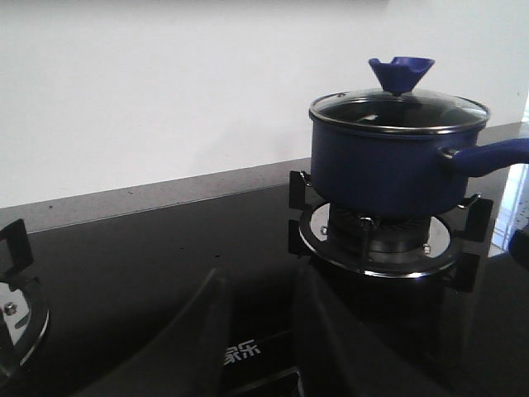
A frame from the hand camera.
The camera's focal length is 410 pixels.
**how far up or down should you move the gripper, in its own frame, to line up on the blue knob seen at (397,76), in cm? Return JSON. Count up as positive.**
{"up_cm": 3.1}

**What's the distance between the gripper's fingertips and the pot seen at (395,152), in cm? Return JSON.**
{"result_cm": 25.8}

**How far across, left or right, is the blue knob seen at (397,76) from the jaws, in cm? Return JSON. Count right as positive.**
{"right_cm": 12.6}

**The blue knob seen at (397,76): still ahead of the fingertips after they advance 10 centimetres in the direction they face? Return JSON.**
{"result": true}

